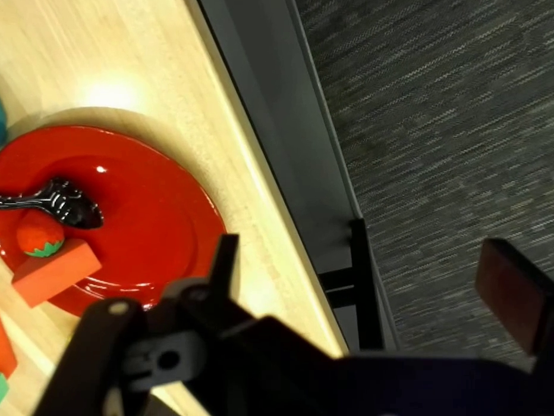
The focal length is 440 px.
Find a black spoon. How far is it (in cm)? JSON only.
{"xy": [59, 198], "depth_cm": 42.5}
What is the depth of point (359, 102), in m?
1.28
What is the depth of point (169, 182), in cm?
41.4
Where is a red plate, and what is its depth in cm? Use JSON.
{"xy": [154, 241], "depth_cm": 46.1}
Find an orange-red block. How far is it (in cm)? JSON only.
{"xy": [46, 275], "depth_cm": 44.2}
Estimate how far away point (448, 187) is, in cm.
139.0
